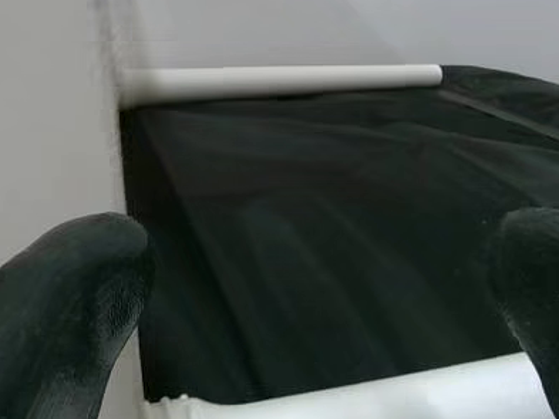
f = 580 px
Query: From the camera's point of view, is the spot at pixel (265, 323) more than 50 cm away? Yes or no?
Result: no
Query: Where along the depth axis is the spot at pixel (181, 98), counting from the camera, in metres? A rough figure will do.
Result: approximately 0.59 m
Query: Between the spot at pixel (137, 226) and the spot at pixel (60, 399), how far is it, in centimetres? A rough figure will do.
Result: approximately 4 cm
